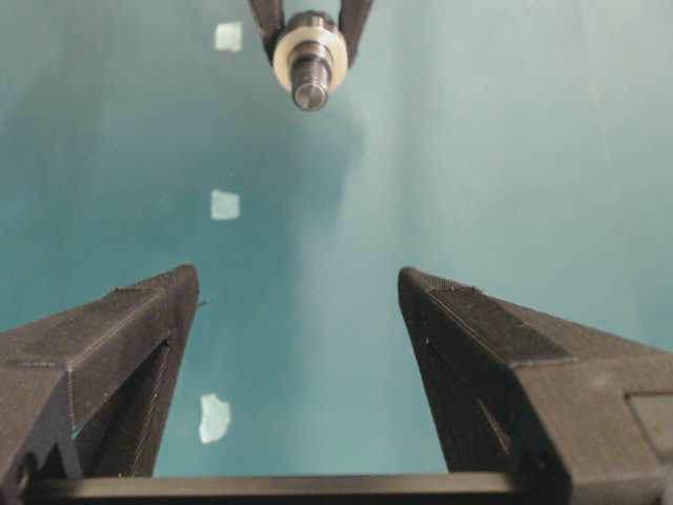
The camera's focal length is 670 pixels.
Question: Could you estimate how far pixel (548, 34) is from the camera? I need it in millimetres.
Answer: 320

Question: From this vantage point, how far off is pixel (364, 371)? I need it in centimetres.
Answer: 24.9

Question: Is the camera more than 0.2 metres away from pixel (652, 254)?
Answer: Yes

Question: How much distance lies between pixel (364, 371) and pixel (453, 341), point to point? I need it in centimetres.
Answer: 14.7

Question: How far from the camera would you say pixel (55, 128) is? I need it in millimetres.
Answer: 272

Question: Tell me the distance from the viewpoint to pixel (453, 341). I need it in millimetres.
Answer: 105

